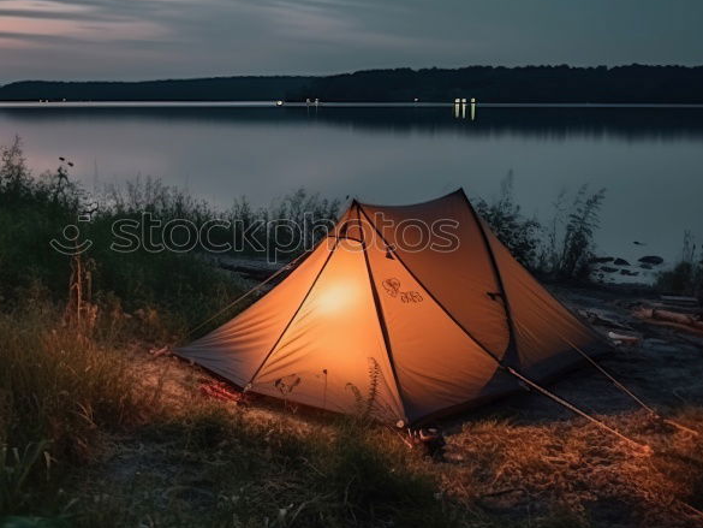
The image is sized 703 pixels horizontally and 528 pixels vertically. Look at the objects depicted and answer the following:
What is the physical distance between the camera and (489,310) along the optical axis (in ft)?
22.0

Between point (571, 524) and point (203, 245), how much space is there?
9297 millimetres

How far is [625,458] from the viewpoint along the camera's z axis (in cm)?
534

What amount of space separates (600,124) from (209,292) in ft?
211

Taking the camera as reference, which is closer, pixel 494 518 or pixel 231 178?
pixel 494 518

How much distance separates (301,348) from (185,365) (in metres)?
1.11

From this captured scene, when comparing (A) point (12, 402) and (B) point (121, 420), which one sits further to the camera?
(B) point (121, 420)

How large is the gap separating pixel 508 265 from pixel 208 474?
369cm

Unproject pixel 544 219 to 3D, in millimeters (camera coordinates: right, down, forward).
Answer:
(5063, -1193, 21770)

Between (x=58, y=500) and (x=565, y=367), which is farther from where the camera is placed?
(x=565, y=367)

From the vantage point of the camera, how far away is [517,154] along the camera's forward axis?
38651 millimetres

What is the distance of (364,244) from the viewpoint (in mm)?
6374

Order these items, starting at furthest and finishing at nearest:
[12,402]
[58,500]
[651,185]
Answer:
[651,185], [12,402], [58,500]

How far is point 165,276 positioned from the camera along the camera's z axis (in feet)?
28.8

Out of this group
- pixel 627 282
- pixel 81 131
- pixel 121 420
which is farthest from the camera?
pixel 81 131

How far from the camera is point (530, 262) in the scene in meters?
12.9

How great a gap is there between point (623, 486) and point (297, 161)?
3203cm

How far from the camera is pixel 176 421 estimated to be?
197 inches

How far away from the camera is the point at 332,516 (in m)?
3.87

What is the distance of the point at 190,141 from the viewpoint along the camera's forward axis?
4814 centimetres

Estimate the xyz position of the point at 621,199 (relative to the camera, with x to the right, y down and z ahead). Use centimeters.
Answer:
(816, -200, 2532)

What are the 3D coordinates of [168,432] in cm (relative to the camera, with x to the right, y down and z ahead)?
(-115, 106, 493)

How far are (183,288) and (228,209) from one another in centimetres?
814
